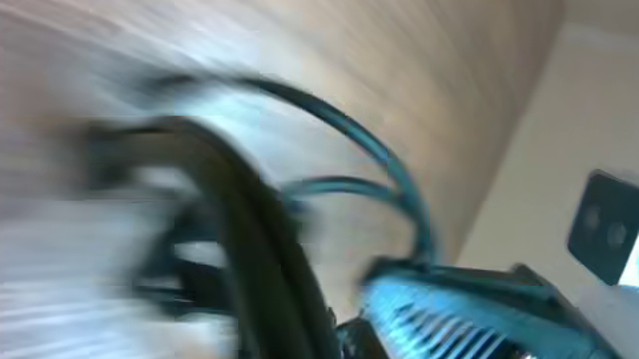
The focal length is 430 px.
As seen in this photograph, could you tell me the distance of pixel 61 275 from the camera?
23.9cm

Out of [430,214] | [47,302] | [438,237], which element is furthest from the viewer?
[438,237]

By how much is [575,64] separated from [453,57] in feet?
1.60

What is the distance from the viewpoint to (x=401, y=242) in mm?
614

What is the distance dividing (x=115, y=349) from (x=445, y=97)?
440 mm

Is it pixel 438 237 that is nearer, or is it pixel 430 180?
pixel 430 180

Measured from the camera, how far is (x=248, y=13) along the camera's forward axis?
0.868 ft

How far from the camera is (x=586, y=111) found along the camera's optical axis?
2.673ft

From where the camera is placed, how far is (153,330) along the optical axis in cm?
30.7

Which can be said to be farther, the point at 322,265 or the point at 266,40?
the point at 322,265

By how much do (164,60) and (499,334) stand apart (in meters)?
0.21

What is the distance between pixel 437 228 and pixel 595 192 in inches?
21.75

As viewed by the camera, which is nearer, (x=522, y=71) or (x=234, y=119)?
(x=234, y=119)

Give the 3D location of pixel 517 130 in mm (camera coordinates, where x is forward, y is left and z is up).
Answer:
(879, -413, 102)

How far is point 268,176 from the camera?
336 mm

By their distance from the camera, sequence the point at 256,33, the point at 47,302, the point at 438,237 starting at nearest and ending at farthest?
the point at 47,302 < the point at 256,33 < the point at 438,237

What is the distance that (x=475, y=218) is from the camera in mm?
902

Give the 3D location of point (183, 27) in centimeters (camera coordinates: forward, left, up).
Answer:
(23.6, 7.3, 8.1)

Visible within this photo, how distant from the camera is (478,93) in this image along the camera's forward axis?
0.62 meters

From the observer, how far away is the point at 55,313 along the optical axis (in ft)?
0.80

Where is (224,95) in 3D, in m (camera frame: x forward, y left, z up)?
(0.275, 0.059, 0.053)

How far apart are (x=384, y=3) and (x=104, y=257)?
0.28m
